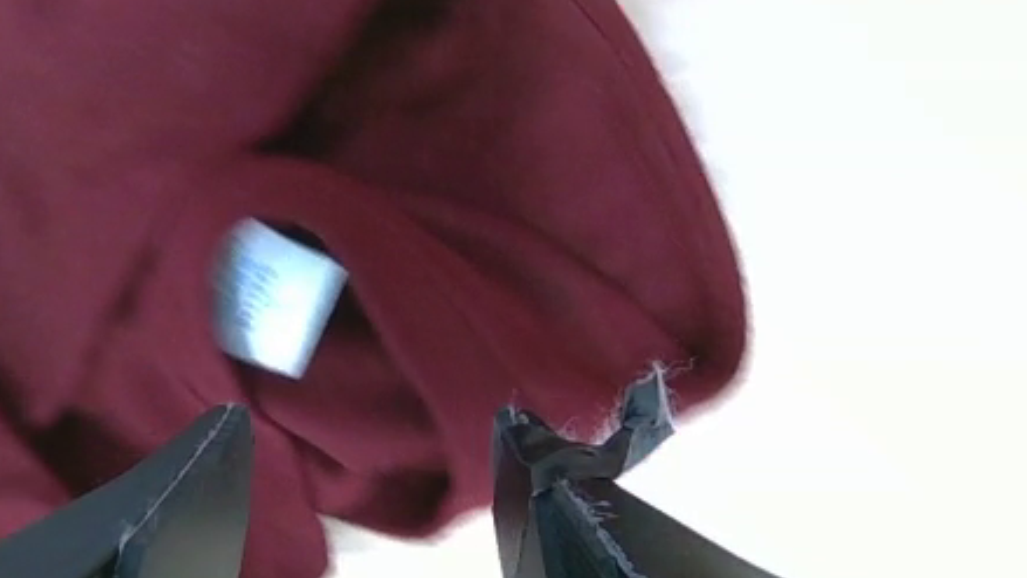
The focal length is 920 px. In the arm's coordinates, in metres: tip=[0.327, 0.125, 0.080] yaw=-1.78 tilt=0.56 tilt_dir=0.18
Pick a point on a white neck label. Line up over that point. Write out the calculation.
White neck label: pixel (279, 298)
Where the gripper would land: (414, 347)
Gap right in the image ≈ -0.026 m
Gap up in the image ≈ 0.010 m
Image right, in the arm's axes = (cos(yaw), sin(yaw)) = (cos(-1.78), sin(-1.78)) = (-0.208, -0.978)
Image up, in the arm's axes = (-sin(yaw), cos(yaw)) = (0.978, -0.208)
Move = gap right · image right + gap up · image up = -0.026 · (-0.208, -0.978) + 0.010 · (0.978, -0.208) = (0.015, 0.023) m
Goal = tip + move = (0.327, 0.125) + (0.015, 0.023) = (0.342, 0.148) m
Distance to move = √(0.015² + 0.023²) = 0.027 m
Lined up already (within 0.02 m)? 0.027 ≥ 0.02, so no
